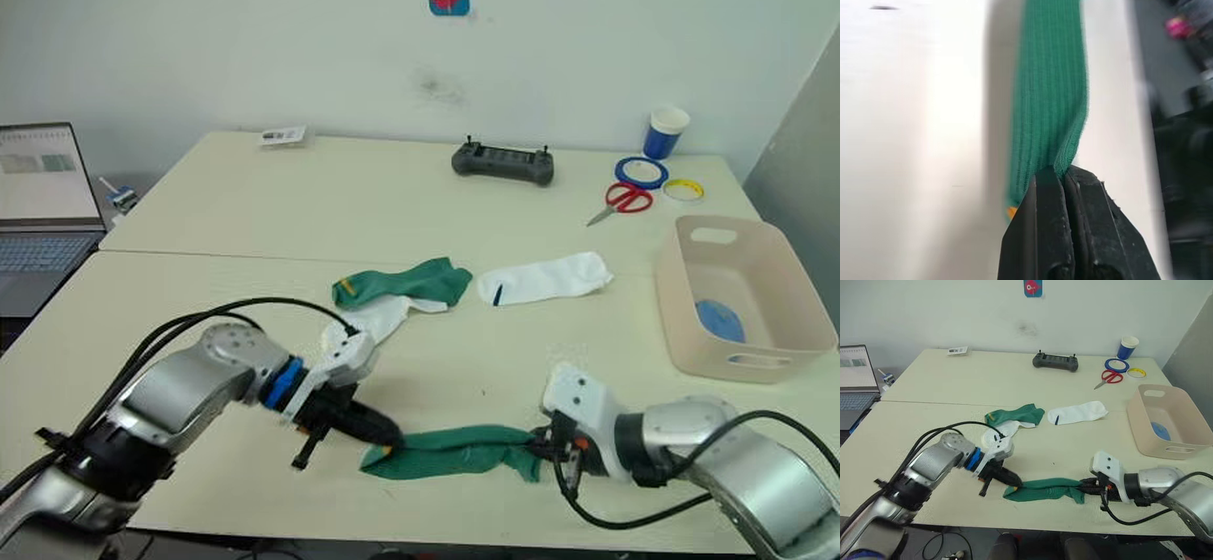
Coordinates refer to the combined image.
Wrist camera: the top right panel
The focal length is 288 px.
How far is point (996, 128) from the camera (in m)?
0.137
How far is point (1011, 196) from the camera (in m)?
0.118
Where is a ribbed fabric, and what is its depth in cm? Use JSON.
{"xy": [1048, 103], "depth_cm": 11.1}
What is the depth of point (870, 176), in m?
0.110
